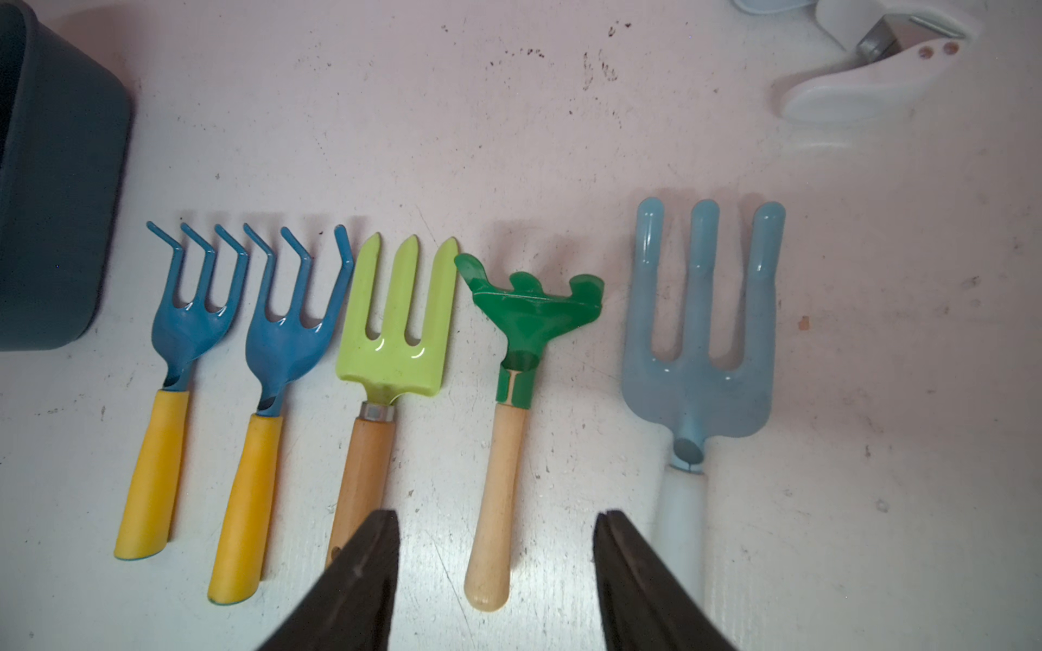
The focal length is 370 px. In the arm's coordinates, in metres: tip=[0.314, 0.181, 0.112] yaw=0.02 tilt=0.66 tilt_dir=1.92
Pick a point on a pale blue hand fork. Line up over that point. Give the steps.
Pale blue hand fork: pixel (703, 401)
Going straight down, the gripper lands at: (555, 459)
Gap right in the picture ~ 0.070 m
Gap up in the picture ~ 0.029 m
Picture right, in the arm's axes = (cos(yaw), sin(yaw)) = (cos(0.02), sin(0.02)) = (1.000, 0.020)
Picture up, in the arm's axes = (-sin(yaw), cos(yaw)) = (-0.020, 1.000)
Move = gap right * picture right + gap up * picture up = 0.070 * (1.000, 0.020) + 0.029 * (-0.020, 1.000) = (0.069, 0.030) m
Goal = tip + move = (0.314, 0.181) + (0.069, 0.030) = (0.383, 0.211) m
Length of the move = sqrt(0.069**2 + 0.030**2) = 0.075 m
Lined up before moving (within 0.02 m)? 0.075 >= 0.02, so no
